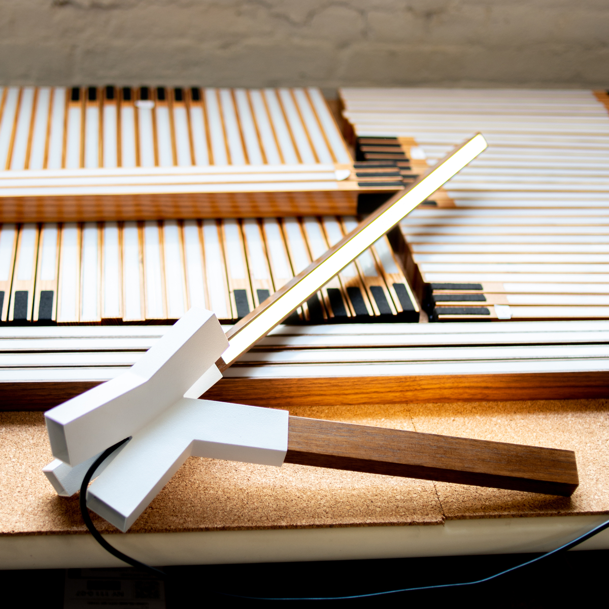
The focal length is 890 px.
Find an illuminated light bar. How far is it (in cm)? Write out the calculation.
Pixel: (343, 252)
Endpoints: (217, 363), (482, 137)
Apparent size = √((482 - 217)² + (363 - 137)²) = 348 px
True size ≈ 33.6 cm
Distance from the camera = focal length · true size / apparent size = 890 · 33.6 / 348 = 85.9 cm
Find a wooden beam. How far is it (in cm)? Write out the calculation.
Pixel: (430, 458)
Endpoints: (289, 438), (576, 475)
Apparent size = √((576 - 289)² + (475 - 438)²) = 289 px
True size ≈ 24.6 cm
Distance from the camera = focal length · true size / apparent size = 890 · 24.6 / 289 = 75.8 cm
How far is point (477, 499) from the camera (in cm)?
80.5
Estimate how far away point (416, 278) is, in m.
0.963
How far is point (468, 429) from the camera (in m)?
0.862
